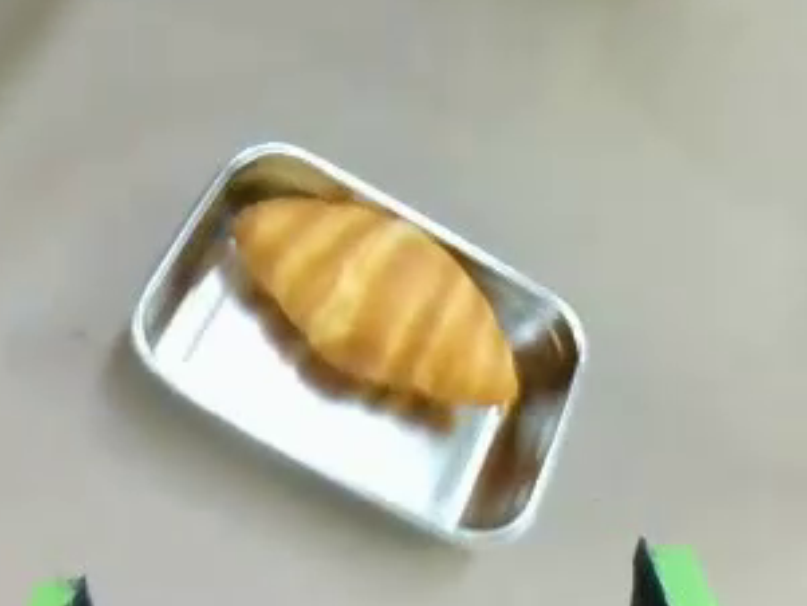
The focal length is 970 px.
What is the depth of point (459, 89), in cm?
54.9
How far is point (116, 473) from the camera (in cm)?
40.6
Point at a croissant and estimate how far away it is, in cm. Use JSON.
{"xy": [382, 301], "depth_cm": 41.9}
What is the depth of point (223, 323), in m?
0.45
